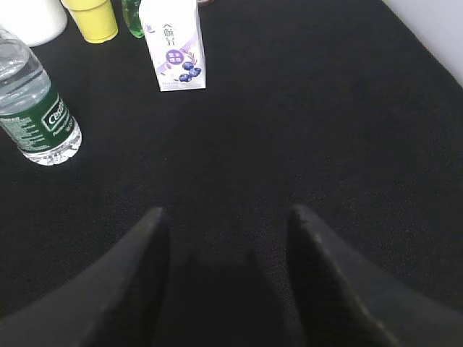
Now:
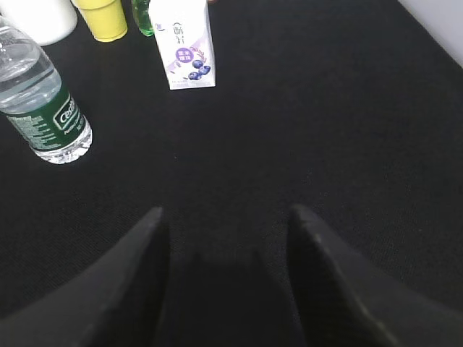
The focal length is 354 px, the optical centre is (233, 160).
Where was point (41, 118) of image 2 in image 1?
[29, 120]
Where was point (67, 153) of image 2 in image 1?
[56, 155]
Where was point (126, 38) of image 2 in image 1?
[116, 39]
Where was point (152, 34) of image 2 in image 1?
[142, 35]
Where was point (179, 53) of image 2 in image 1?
[169, 54]
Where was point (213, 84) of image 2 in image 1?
[203, 86]
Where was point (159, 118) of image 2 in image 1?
[149, 120]
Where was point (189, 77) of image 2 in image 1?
[180, 79]
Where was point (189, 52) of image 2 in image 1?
[180, 54]
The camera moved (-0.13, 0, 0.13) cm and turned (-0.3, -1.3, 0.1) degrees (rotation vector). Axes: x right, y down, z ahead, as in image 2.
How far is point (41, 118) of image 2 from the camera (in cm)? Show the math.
Match in image 1: (29, 120)
Lens distortion: small
Corrected for the turn = (29, 120) rotated by (0.3, 1.3, -0.1) degrees = (39, 119)
Disparity in x = 39 - 41 = -2 px, too small to triangulate
Estimated depth: about 28.3 cm
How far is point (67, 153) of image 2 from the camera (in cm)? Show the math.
Match in image 1: (56, 155)
Lens distortion: small
Corrected for the turn = (56, 155) rotated by (0.3, 1.3, -0.1) degrees = (66, 154)
Disparity in x = 66 - 67 = -1 px, too small to triangulate
Estimated depth: about 32.2 cm
